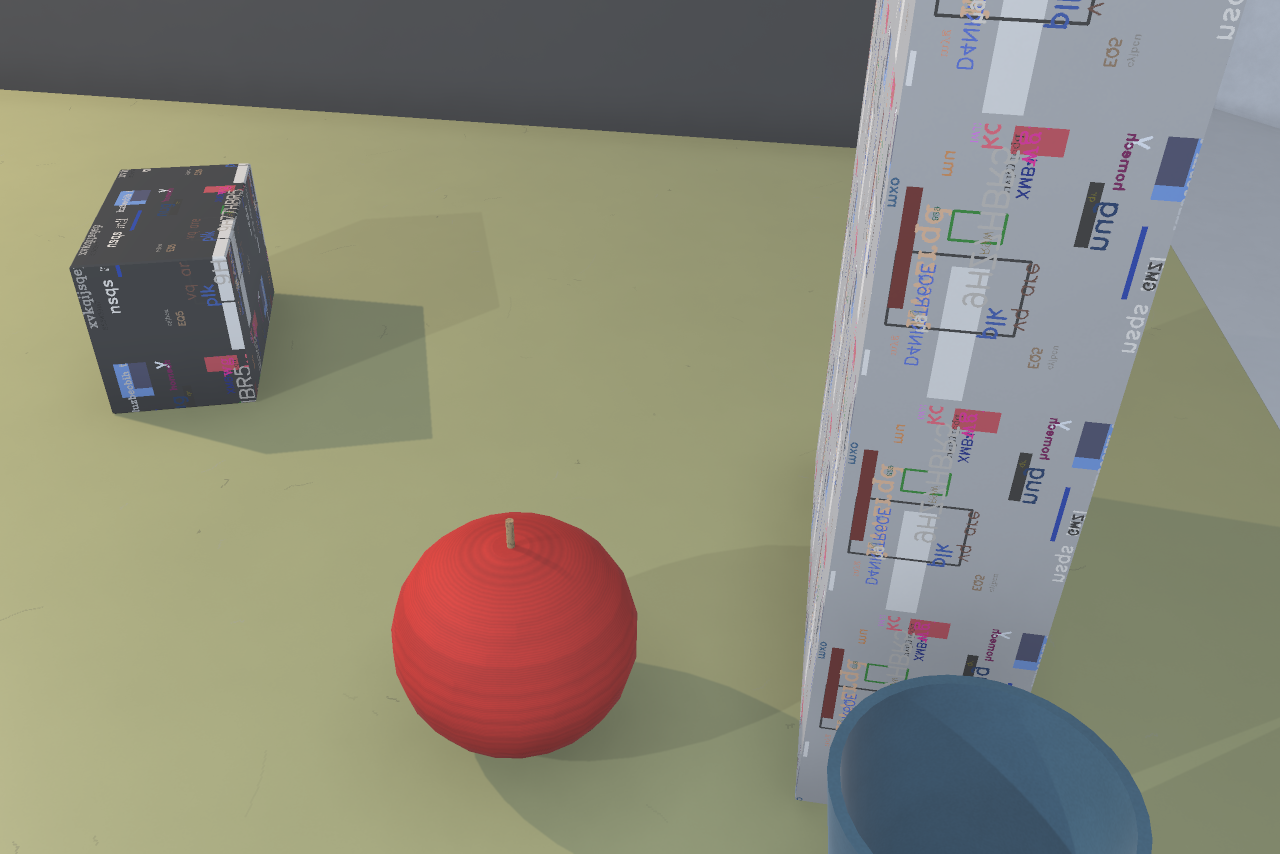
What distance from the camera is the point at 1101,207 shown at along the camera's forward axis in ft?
0.768

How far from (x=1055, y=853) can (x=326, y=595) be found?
0.278 metres

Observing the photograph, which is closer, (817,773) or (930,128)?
(930,128)

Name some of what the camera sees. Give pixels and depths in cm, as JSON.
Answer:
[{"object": "box", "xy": [177, 288], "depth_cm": 50.5}]

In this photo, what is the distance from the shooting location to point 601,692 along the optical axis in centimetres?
34.2

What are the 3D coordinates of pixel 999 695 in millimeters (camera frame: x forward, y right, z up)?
(280, 91, -68)

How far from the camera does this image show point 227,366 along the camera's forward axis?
1.744 ft

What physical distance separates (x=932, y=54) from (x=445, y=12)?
27.73 inches

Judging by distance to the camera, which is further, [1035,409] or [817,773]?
[817,773]

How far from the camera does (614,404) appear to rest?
0.550 m

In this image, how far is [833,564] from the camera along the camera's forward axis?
0.300m

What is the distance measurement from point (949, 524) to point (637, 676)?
0.506ft

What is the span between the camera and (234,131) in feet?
2.843

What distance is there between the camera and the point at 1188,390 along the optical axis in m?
0.571

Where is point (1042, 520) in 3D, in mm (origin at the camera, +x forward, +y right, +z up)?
(281, 102, -24)

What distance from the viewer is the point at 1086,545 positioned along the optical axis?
466 mm

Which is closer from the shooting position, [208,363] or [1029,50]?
[1029,50]

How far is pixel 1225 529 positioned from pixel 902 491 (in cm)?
27.0
